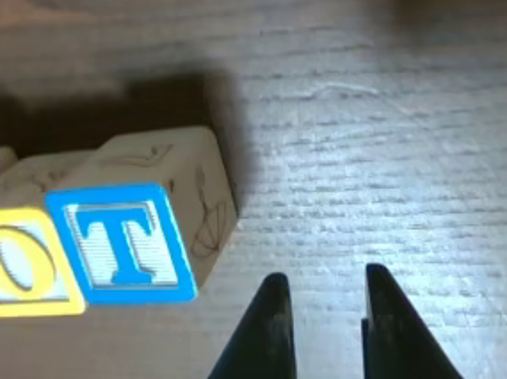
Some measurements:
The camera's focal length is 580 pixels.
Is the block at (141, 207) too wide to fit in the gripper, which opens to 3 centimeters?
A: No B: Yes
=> B
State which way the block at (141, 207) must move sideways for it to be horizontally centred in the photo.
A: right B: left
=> A
